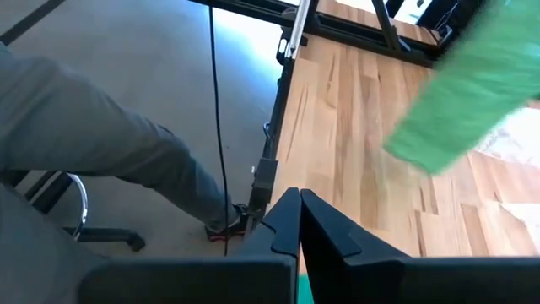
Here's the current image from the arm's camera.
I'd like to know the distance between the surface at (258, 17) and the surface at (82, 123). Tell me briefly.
Close to 43.8 centimeters.
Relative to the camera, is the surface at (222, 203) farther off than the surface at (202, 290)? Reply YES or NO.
YES
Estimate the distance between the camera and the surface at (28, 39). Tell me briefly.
The depth is 146.3 centimeters.
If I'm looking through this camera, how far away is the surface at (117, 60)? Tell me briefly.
About 150.1 centimeters from the camera.
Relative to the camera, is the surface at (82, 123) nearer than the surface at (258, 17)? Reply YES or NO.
YES
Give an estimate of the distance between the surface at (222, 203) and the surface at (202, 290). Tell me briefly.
It's about 90.4 centimeters.
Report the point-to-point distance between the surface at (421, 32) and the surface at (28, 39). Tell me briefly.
Just about 190.4 centimeters.
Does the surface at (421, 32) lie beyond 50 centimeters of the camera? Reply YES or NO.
YES
